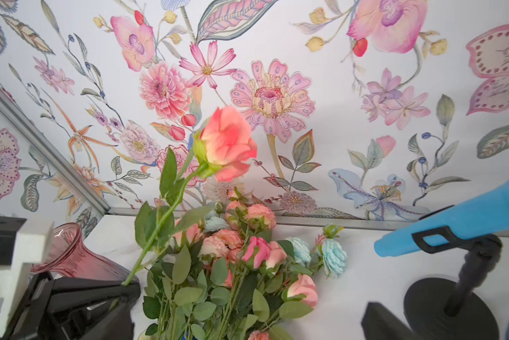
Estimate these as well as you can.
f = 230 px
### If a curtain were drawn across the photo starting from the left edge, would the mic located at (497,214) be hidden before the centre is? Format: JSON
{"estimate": "no"}

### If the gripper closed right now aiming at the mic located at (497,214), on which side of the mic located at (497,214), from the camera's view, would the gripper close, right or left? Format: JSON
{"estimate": "left"}

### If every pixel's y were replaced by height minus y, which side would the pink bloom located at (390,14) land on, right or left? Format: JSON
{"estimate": "right"}

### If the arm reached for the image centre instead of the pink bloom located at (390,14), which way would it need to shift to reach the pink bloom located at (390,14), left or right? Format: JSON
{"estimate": "right"}

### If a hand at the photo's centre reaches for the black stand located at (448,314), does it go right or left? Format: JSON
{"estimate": "right"}

